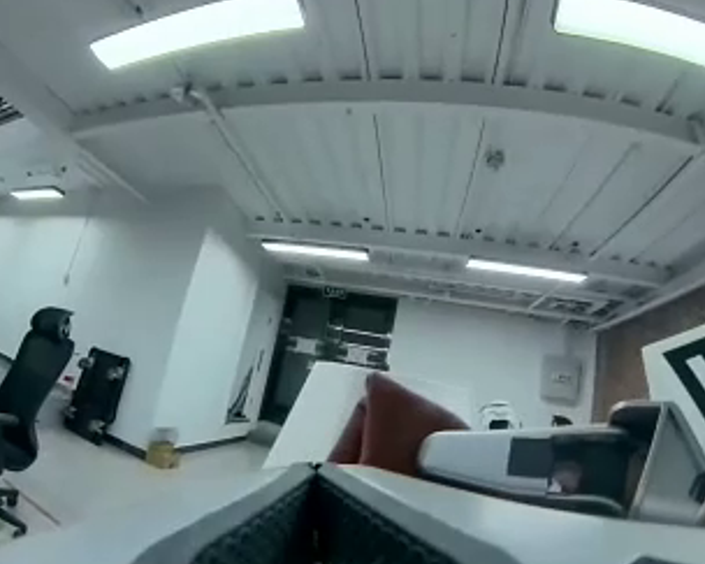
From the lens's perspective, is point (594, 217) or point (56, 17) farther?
point (594, 217)

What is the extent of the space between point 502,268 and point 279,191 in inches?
93.15

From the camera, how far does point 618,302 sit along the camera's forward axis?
4.129m

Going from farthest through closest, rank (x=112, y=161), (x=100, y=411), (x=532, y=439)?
(x=112, y=161) → (x=100, y=411) → (x=532, y=439)

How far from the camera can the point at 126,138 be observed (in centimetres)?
272.5

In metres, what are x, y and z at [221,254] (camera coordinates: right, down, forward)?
(-1.433, -0.316, 3.657)

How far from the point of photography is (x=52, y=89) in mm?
2126

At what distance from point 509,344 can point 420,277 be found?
5.554 feet

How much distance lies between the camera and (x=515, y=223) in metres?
3.291

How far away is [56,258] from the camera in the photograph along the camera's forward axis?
11.474 feet

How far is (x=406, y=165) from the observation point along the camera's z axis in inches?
109.82

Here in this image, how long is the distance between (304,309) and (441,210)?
279.8 cm

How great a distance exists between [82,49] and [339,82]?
1864mm

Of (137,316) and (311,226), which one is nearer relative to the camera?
(137,316)

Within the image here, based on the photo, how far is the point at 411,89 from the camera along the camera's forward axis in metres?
1.942

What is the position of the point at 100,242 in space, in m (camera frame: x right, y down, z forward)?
(-2.935, -0.495, 3.477)

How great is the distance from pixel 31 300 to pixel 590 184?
606.5 centimetres

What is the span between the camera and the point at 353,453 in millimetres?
199

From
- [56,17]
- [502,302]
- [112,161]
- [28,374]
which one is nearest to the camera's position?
[28,374]

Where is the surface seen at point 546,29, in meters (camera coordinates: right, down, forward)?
(1.016, -1.285, 1.490)

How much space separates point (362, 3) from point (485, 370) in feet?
14.986

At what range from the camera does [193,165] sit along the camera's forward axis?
3.142 metres

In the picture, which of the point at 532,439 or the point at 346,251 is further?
the point at 346,251
